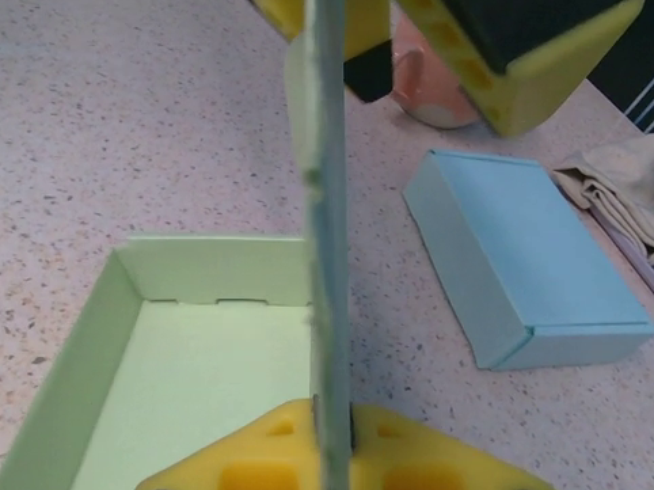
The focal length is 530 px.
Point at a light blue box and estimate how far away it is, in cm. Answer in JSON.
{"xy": [537, 295], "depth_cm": 30.1}
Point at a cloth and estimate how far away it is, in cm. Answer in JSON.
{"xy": [627, 177], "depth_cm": 46.6}
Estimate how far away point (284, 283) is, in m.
0.260
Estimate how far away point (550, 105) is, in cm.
12.7
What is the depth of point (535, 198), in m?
0.370
